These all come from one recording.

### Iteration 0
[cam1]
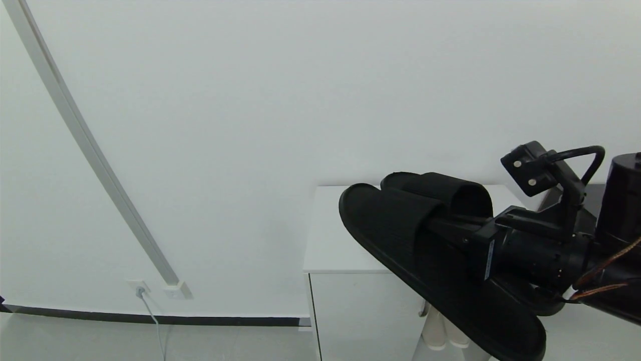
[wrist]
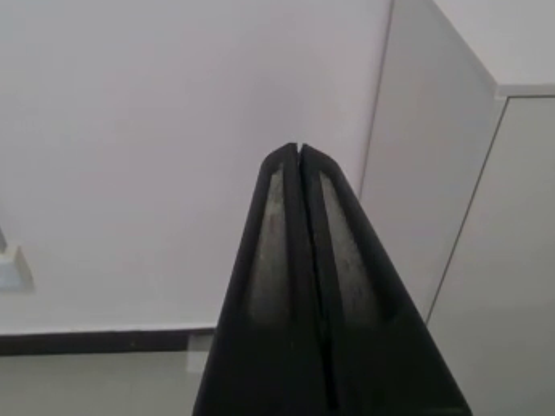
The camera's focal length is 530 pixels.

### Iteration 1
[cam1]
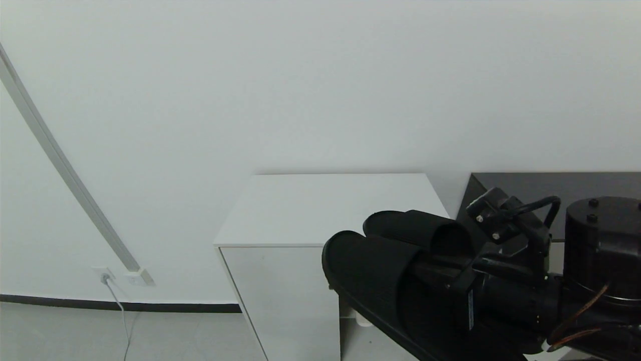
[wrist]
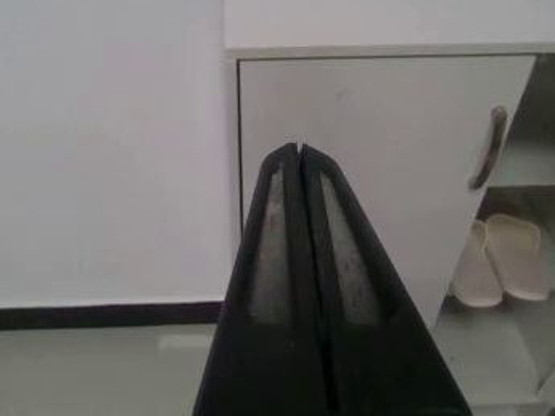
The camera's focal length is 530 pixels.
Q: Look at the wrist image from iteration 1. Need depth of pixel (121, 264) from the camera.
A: about 89.8 cm
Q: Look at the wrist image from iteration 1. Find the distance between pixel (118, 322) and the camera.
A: about 99.0 cm

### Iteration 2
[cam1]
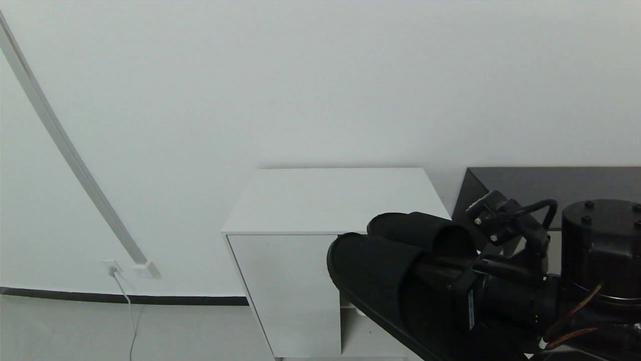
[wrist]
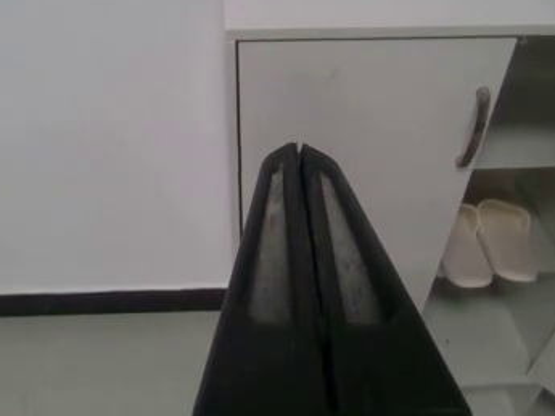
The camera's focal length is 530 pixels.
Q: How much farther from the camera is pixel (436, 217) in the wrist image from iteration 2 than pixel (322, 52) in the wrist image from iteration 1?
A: 18.7 cm
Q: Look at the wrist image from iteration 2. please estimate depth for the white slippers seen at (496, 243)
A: about 76.7 cm
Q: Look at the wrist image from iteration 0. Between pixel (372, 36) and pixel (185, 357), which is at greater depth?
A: pixel (185, 357)
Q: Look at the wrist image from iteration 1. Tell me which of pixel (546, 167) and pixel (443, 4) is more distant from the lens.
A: pixel (546, 167)
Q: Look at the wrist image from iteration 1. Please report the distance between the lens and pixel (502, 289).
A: about 70.9 cm
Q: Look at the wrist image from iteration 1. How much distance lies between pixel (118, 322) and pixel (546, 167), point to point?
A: about 76.1 cm
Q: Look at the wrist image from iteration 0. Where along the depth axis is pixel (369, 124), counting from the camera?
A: about 66.2 cm
